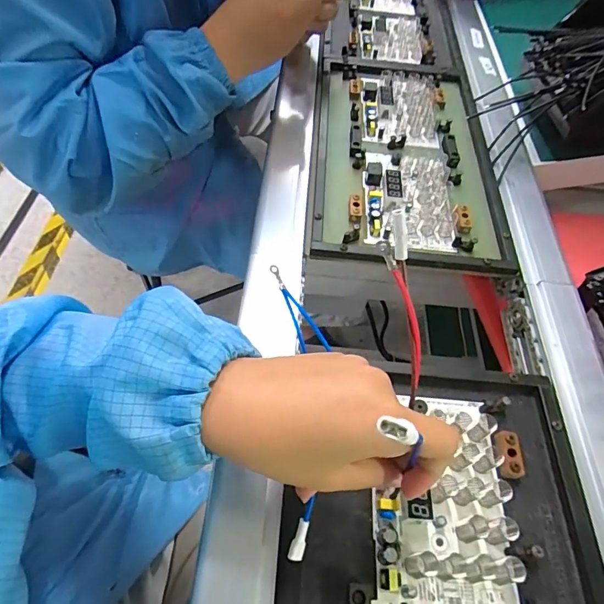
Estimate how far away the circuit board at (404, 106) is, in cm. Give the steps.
Opposite edges: (362, 110), (437, 110)
Actual size ≈ 9.3 cm
Apparent size = 437 − 362 = 75 px
Focal length ≈ 440 px
Depth = focal length × actual size ÷ apparent size = 440 × 9.3 ÷ 75 = 54.6 cm
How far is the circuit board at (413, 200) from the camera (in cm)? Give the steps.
Opposite edges: (410, 155), (410, 248)
Actual size ≈ 9.8 cm
Apparent size = 248 − 155 = 93 px
Depth = focal length × actual size ÷ apparent size = 440 × 9.8 ÷ 93 = 46.4 cm
